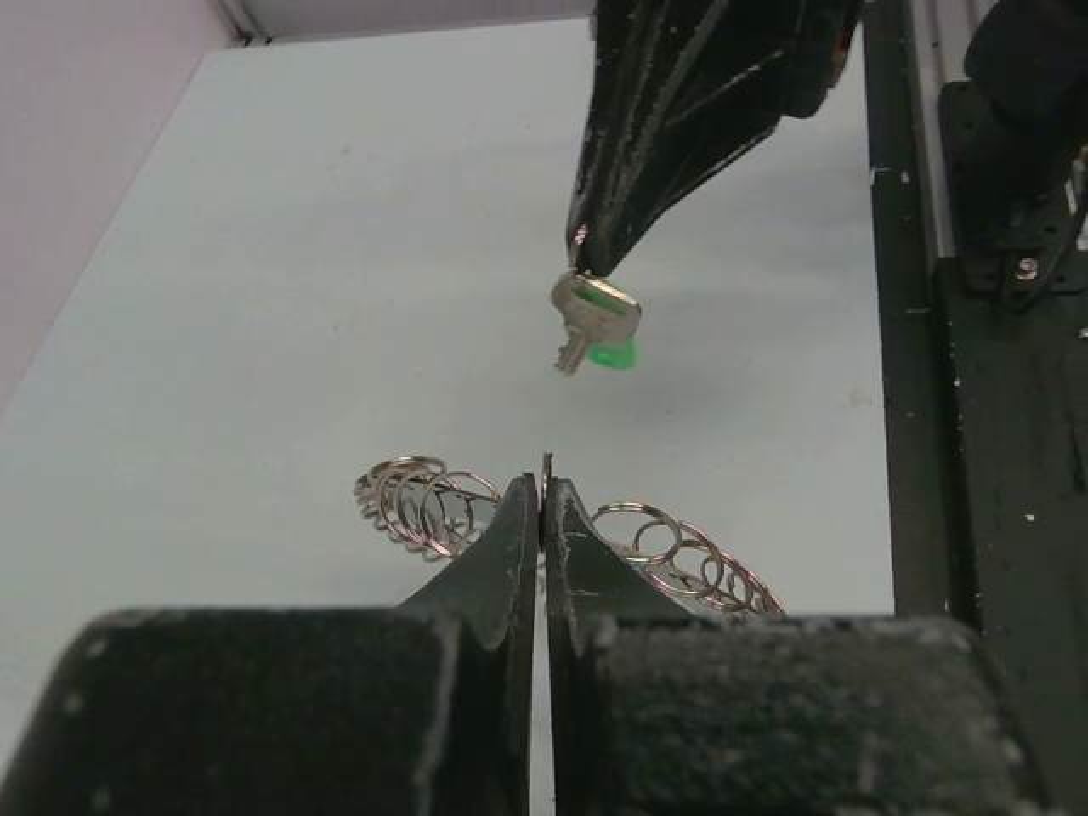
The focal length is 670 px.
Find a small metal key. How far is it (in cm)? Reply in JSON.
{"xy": [602, 315], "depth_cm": 17.4}
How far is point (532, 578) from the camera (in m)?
0.090
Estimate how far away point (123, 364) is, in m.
0.570
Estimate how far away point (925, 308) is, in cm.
46.1
